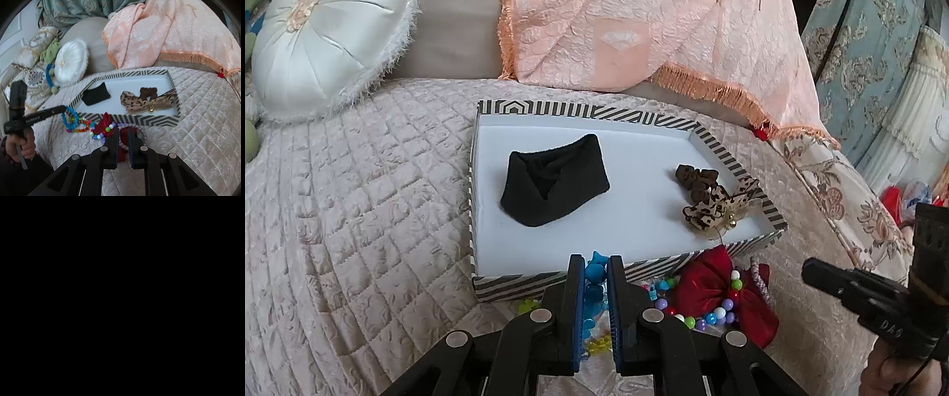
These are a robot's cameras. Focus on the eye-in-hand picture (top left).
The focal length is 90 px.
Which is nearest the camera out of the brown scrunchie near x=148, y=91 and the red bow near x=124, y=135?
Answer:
The red bow.
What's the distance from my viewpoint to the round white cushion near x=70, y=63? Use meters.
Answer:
0.506 meters.
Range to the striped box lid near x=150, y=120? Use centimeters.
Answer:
17.7 centimeters.
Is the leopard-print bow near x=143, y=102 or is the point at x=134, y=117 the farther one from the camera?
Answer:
The leopard-print bow near x=143, y=102.
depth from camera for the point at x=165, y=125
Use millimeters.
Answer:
179 millimeters.
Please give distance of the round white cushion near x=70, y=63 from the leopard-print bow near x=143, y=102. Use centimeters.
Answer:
56.1 centimeters.
